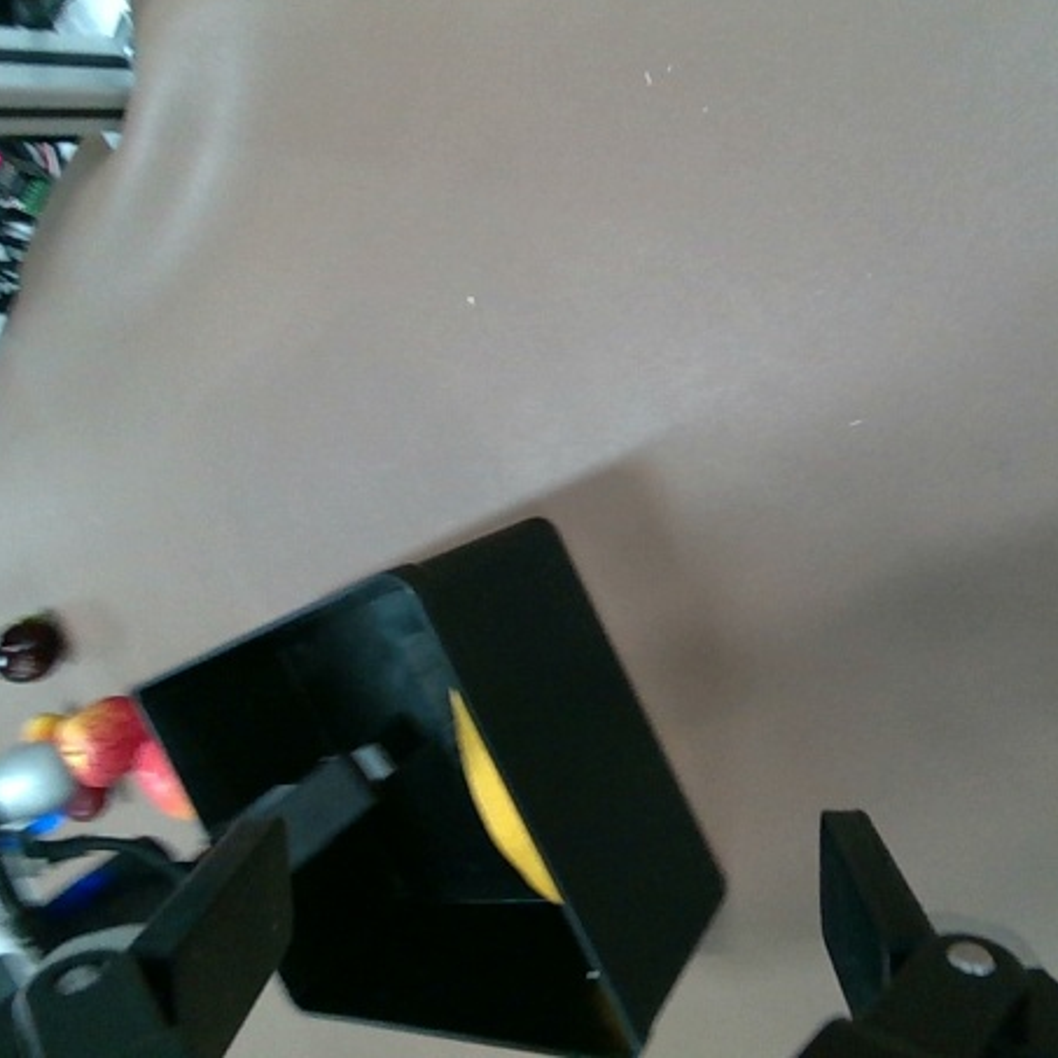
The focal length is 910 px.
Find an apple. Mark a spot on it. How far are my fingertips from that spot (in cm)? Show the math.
Where the fingertips would meet: at (556, 830), depth ~ 16.4 cm
Apple: at (99, 741), depth ~ 72.5 cm
Ahead = object depth - fingertip depth = 72.5 - 16.4 = 56.1 cm
Right of the fingertips ~ -40.7 cm
Down from the fingertips ~ 13.5 cm
Straight-line distance = sqrt(ahead**2 + right**2 + down**2) = sqrt(56.1**2 + (-40.7)**2 + 13.5**2) = 70.6 cm
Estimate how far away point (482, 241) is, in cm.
41.7
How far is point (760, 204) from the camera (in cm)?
33.4
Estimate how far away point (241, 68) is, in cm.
47.1
